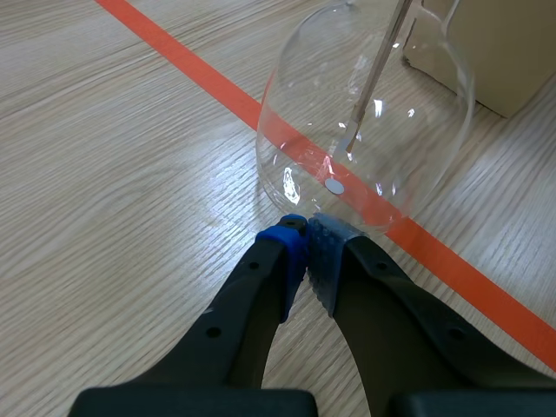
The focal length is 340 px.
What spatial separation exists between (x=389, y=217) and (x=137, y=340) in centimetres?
14.3

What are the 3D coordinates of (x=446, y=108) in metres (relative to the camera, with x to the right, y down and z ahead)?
(0.123, -0.080, 0.252)

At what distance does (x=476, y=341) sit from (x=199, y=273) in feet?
0.420

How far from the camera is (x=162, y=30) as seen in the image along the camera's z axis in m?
0.263

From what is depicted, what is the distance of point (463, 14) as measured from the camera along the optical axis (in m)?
0.231

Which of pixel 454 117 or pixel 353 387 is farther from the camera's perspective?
pixel 454 117

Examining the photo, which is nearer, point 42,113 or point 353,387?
point 353,387

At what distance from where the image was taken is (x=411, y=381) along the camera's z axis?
0.238ft

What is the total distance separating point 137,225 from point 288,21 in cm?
21.8

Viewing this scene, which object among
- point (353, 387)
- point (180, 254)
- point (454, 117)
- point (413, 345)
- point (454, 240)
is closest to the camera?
point (413, 345)

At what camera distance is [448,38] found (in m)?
0.247

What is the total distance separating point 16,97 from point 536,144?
35.1 cm

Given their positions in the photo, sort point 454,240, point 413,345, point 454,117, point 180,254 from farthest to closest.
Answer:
point 454,117
point 454,240
point 180,254
point 413,345

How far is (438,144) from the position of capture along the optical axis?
23.0 cm

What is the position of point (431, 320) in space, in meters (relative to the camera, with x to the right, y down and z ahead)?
(0.031, 0.022, 0.070)

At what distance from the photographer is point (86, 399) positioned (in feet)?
0.147

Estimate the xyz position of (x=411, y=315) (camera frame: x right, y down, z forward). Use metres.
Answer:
(0.028, 0.021, 0.072)

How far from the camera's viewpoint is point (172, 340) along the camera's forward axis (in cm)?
15.0

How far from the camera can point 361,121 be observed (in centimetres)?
23.2

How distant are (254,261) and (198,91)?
0.575 ft

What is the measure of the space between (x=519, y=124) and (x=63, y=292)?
0.310 m

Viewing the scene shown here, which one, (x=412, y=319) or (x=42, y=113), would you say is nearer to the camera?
(x=412, y=319)

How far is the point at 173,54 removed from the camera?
0.250 metres
